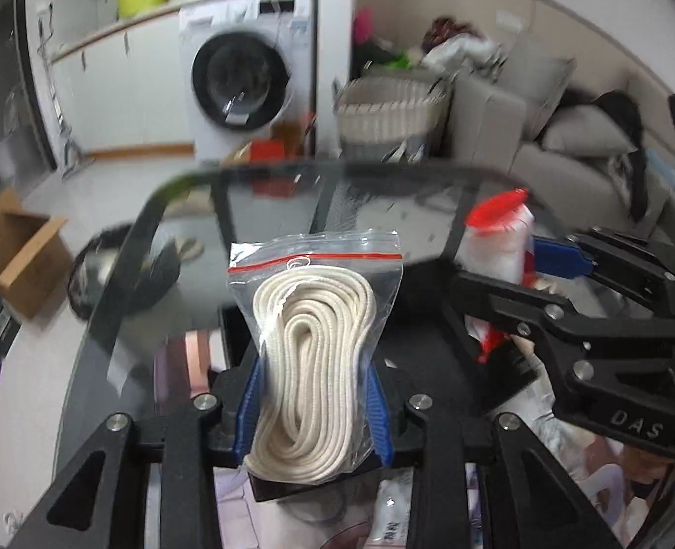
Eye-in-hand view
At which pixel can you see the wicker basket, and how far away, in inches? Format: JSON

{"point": [390, 117], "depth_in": 35.9}

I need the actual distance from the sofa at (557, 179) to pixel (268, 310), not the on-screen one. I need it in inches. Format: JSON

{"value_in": 52.4}

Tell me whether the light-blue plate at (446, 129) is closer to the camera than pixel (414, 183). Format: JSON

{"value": null}

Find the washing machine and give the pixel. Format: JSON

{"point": [242, 72]}

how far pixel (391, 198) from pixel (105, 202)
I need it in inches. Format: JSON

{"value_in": 54.4}

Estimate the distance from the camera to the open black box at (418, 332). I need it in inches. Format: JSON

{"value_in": 9.8}

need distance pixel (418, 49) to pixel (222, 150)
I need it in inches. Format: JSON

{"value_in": 44.4}

